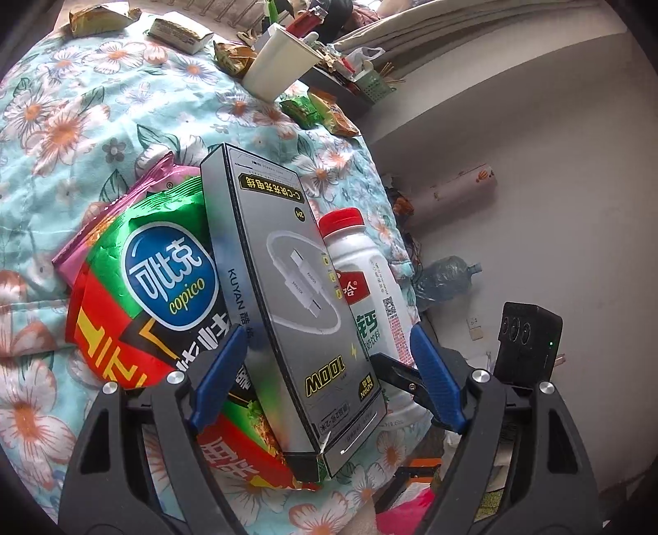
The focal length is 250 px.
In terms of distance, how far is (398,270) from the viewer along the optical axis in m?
0.35

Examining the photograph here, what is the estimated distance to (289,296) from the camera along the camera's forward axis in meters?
0.13

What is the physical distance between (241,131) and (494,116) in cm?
167.8

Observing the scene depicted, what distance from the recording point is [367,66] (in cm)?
92.0

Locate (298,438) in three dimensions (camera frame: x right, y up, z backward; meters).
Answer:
(-0.016, -0.087, -0.103)

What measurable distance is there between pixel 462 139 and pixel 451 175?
0.946 ft

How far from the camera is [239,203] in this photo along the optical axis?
0.13 metres

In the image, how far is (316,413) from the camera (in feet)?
0.36

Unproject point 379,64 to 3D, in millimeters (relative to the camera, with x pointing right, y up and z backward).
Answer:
(243, 989, -965)

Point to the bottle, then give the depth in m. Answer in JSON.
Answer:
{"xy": [370, 280], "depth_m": 0.198}

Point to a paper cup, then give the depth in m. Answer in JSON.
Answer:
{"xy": [284, 66], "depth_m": 0.215}

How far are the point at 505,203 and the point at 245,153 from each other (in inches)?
68.16

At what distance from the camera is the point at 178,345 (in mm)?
93

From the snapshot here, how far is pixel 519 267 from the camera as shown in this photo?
4.361 ft

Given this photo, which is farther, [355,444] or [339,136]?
[339,136]

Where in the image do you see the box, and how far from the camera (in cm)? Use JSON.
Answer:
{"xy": [280, 268], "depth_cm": 13.4}

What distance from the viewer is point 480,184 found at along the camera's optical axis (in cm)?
126.6

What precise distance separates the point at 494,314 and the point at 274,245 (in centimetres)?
178.4

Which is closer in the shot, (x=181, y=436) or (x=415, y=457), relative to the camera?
(x=181, y=436)

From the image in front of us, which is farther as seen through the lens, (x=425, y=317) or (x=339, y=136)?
(x=425, y=317)
